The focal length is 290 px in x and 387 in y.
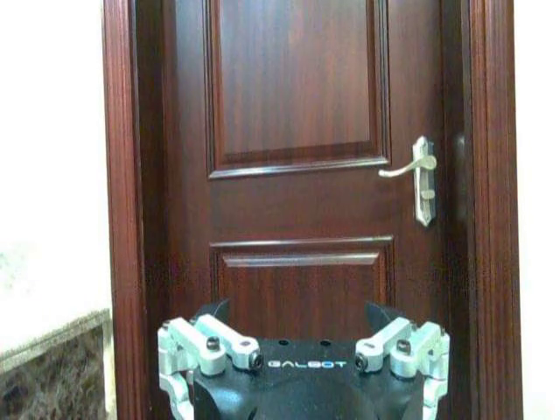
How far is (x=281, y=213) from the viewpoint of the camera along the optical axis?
27.23 inches

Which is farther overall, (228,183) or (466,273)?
(228,183)

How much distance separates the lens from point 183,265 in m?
0.733

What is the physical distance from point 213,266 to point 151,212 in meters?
0.177

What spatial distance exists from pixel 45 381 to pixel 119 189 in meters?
0.307

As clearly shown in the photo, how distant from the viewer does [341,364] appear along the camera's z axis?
12.5 cm

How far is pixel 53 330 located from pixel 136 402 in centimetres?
22.5

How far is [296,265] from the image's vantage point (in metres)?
0.687

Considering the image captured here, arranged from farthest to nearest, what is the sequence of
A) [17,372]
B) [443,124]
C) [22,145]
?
[22,145] → [443,124] → [17,372]

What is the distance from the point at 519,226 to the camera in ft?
1.695

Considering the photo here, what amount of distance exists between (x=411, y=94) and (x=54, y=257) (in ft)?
2.891

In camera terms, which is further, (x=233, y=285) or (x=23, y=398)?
(x=233, y=285)

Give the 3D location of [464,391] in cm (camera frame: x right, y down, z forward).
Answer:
(35.3, 26.4, 55.8)

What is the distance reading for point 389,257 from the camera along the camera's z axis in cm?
65.0

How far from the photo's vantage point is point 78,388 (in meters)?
0.586

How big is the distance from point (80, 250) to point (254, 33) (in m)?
0.568

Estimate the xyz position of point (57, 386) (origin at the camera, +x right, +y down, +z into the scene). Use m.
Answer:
(-0.440, 0.250, 0.542)

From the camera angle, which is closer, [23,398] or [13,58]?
[23,398]

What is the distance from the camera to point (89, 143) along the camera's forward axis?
0.672 m

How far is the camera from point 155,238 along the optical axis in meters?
0.689

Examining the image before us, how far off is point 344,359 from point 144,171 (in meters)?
0.651

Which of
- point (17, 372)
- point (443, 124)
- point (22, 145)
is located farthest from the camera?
point (22, 145)

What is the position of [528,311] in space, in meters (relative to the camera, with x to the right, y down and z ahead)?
(0.441, 0.133, 0.515)
